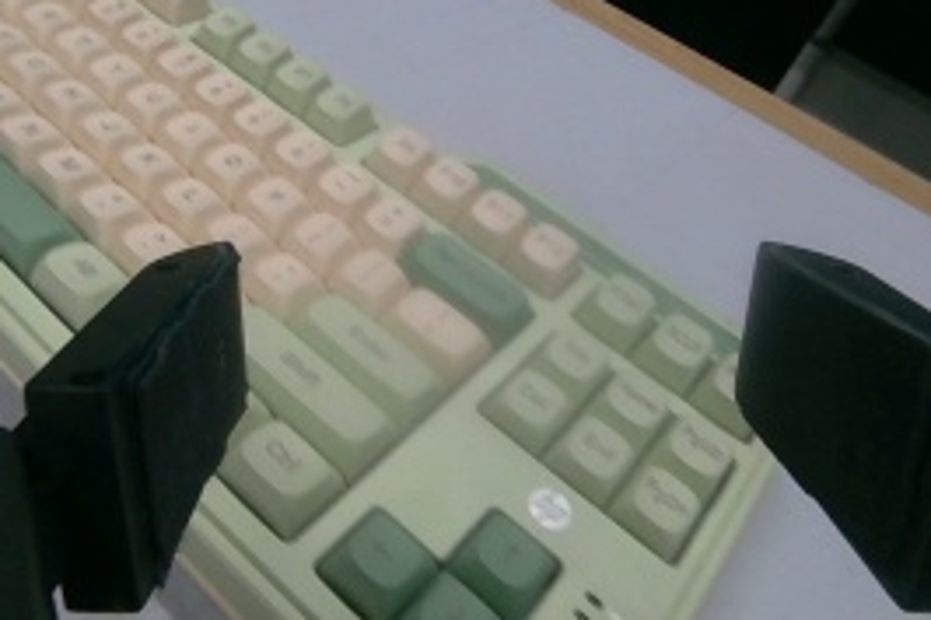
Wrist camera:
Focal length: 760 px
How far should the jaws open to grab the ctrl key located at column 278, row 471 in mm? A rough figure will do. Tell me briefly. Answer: Approximately 22 mm.
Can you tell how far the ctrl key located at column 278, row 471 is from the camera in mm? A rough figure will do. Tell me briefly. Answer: Close to 161 mm.
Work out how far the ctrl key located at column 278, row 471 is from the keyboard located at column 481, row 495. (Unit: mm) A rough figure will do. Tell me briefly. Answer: Around 47 mm, point to point.
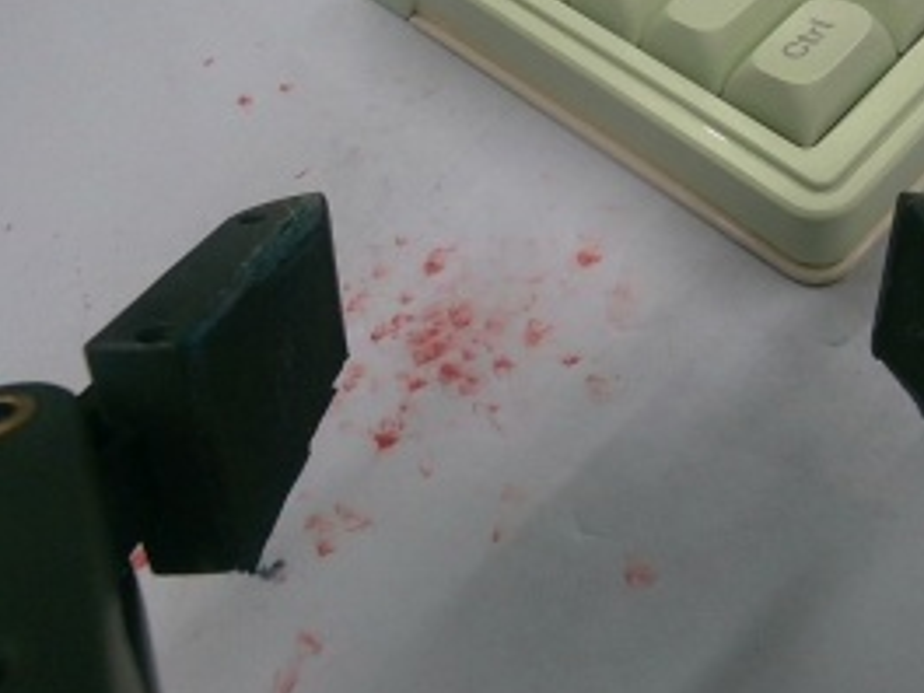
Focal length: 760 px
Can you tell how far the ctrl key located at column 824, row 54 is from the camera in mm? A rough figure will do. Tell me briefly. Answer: Close to 116 mm.
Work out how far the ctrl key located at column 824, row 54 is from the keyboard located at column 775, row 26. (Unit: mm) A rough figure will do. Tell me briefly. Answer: Around 13 mm, point to point.
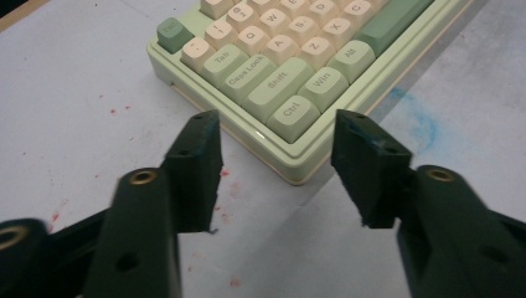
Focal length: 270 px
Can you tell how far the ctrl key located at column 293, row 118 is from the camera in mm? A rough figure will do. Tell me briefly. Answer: Close to 130 mm.
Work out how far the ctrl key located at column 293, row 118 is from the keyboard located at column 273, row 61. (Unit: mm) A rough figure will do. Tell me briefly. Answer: Around 44 mm, point to point.
